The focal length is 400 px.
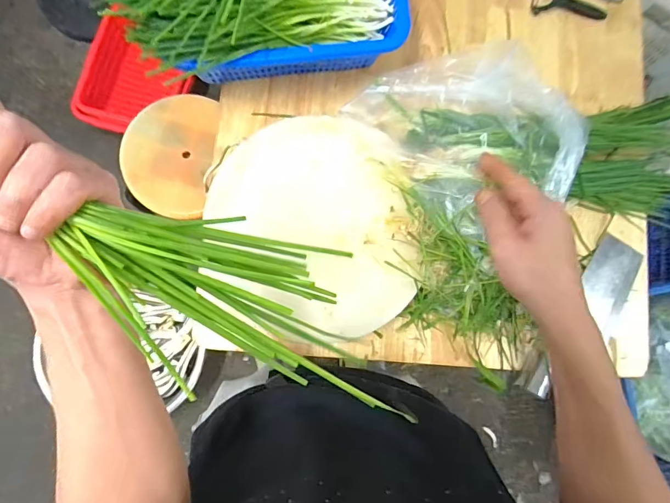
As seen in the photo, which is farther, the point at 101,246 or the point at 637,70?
the point at 637,70

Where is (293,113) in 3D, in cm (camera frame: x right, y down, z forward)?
(-7.3, -24.4, 71.3)

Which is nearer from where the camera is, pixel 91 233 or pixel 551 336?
pixel 91 233

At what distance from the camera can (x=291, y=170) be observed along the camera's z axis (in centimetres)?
61.2

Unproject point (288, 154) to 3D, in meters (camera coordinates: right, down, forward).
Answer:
(-0.070, -0.149, 0.615)

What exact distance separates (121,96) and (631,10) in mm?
1433

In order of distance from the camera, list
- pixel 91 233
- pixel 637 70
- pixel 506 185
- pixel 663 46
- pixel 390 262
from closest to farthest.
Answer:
pixel 91 233
pixel 506 185
pixel 390 262
pixel 637 70
pixel 663 46

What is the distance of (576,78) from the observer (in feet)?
2.468

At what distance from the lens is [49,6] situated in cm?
144.8

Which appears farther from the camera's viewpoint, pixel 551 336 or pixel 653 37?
pixel 653 37

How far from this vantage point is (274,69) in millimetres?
683

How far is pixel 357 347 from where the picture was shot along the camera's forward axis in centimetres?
67.0

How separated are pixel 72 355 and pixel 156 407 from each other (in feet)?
0.234

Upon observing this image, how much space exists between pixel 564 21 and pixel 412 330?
653 millimetres

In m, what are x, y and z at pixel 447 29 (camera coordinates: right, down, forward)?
(0.209, -0.412, 0.746)

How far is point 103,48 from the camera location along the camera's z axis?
127.6 cm

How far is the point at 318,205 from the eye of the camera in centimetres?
62.6

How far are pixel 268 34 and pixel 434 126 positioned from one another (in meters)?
0.302

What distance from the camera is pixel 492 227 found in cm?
34.7

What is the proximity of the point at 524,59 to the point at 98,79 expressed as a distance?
50.80 inches

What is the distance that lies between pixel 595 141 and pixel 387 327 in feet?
1.533

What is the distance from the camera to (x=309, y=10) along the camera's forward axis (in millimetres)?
588

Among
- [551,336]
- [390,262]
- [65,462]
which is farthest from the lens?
[390,262]
